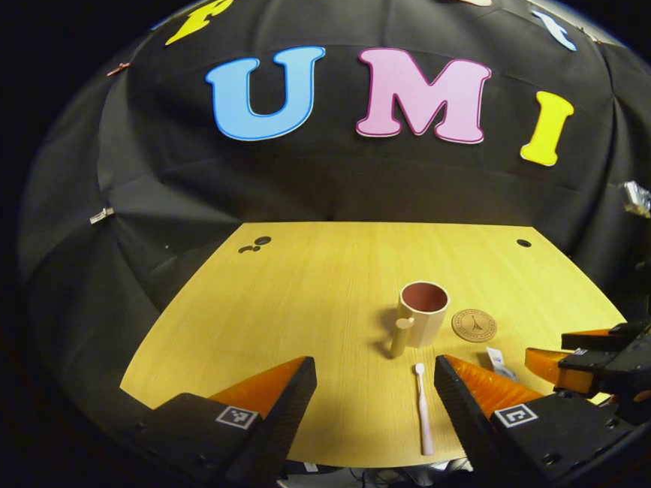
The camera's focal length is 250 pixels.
- Is point 350,399 or is point 239,208 the farther one from the camera?
- point 239,208
- How much distance separates the camera from point 343,387? Measure in inches.
- 11.3in
- Looking at this photo, what's the depth of point 299,137? Measure in inches.
- 23.2in
- Which would the camera see as farther away: point 403,383 or point 358,343?
- point 358,343
